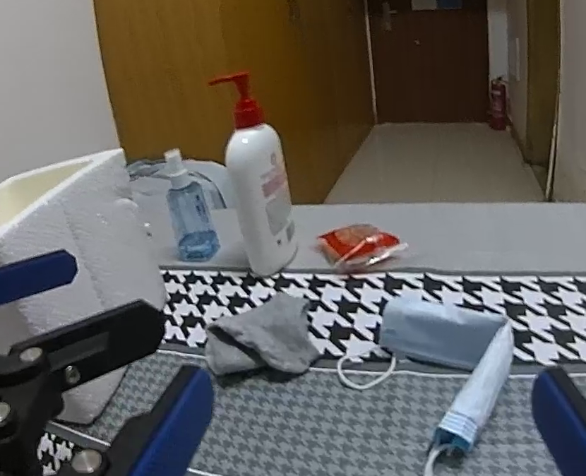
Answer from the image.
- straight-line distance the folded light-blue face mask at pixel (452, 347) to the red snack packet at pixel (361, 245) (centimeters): 15.7
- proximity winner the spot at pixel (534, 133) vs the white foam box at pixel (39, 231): white foam box at pixel (39, 231)
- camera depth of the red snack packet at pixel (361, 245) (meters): 0.407
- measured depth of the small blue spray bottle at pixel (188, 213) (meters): 0.475
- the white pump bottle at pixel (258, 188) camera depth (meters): 0.396
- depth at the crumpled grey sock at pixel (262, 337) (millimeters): 305
